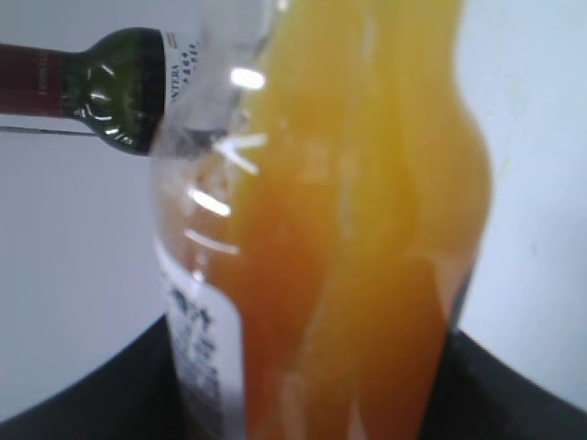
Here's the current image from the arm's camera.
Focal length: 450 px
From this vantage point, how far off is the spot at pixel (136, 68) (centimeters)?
18.9
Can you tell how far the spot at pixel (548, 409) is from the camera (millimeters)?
68
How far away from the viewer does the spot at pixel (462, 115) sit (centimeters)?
19.0
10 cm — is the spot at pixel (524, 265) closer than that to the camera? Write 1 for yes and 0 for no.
0
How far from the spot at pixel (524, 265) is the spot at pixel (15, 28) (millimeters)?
364
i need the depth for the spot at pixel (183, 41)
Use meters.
0.197
